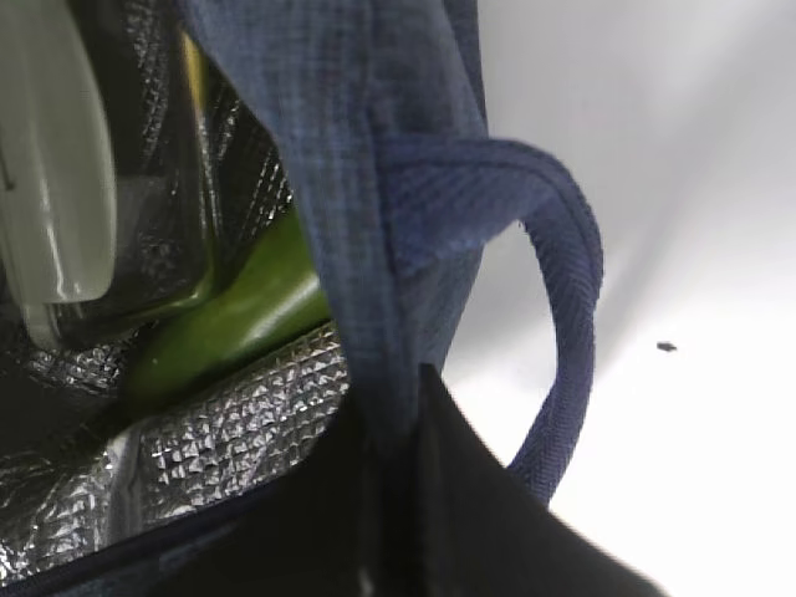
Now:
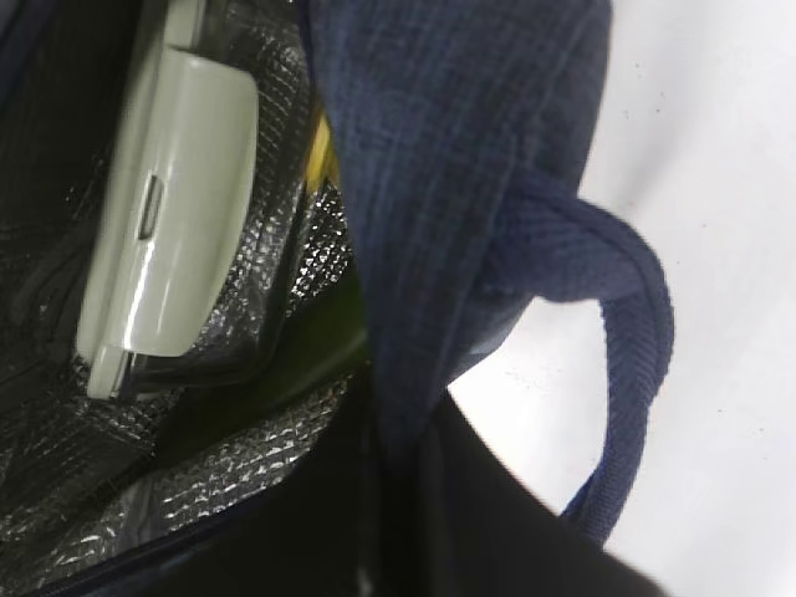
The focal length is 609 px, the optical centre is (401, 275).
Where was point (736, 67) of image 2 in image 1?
out of view
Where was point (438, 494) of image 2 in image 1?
on the gripper
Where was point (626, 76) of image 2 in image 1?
out of view
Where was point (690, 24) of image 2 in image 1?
out of view
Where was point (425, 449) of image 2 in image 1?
on the gripper
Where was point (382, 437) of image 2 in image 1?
on the gripper
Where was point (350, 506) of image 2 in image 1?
on the gripper
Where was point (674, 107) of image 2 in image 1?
out of view
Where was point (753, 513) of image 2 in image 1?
out of view
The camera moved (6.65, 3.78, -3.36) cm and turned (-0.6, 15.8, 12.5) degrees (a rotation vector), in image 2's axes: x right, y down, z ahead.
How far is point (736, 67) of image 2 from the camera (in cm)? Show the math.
In image 1: out of view, so can't triangulate
Estimated depth ≈ 25.8 cm
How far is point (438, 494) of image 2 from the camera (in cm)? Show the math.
In image 1: it moves with the camera, so can't triangulate
Estimated depth ≈ 7.5 cm
